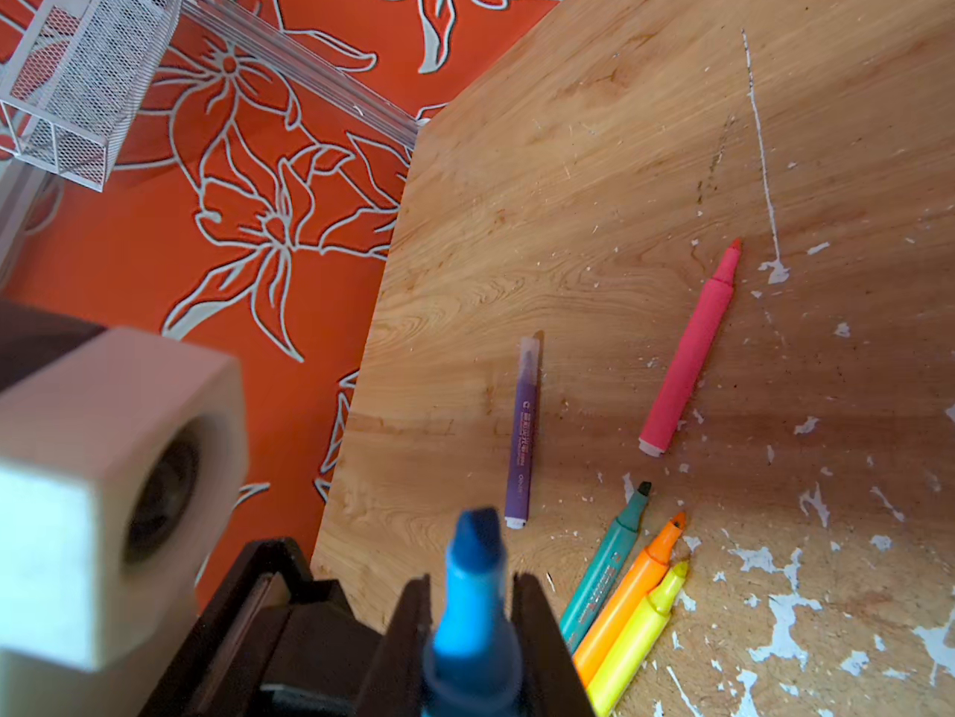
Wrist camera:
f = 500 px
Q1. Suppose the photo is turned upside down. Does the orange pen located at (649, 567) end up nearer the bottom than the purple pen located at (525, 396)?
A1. no

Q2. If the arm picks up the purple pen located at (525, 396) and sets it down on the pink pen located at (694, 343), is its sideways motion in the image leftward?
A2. no

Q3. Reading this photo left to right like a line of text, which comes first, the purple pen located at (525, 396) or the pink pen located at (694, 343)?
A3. the purple pen

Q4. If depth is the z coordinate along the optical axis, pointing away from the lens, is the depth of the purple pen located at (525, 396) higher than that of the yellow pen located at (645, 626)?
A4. yes

